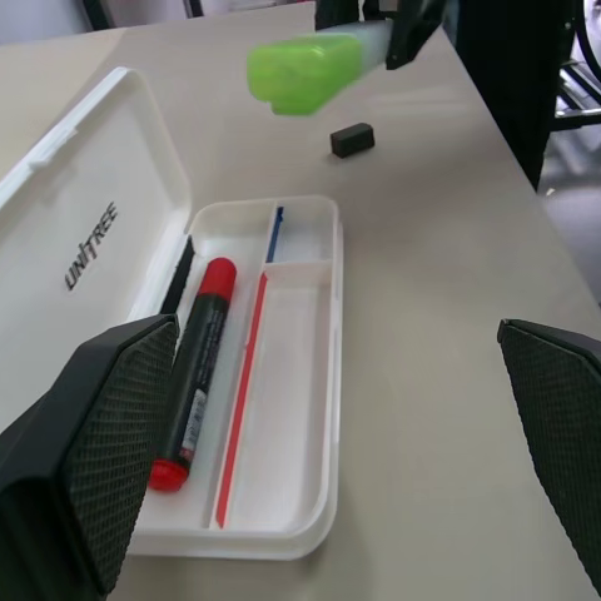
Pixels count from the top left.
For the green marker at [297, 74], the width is 0.023 m.
